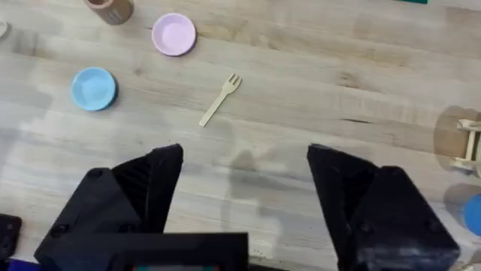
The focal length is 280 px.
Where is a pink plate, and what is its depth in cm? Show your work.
Pixel: (174, 28)
Opposite edges: (152, 34), (195, 34)
Size in pixels = 195 - 152 = 43 px
Physical size ≈ 7.9 cm
Distance from the camera = focal length × physical size / size in pixels = 280 × 7.9 / 43 = 51.4 cm
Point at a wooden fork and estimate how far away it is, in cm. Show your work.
Pixel: (231, 85)
Opposite edges: (199, 124), (238, 76)
Size in pixels = √((238 - 199)² + (124 - 76)²) = 62 px
Physical size ≈ 11.0 cm
Distance from the camera = focal length × physical size / size in pixels = 280 × 11.0 / 62 = 49.7 cm
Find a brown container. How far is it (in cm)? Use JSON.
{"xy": [114, 10], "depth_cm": 47.2}
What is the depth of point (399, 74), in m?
0.492
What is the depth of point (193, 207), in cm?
48.1
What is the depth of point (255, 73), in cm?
49.7
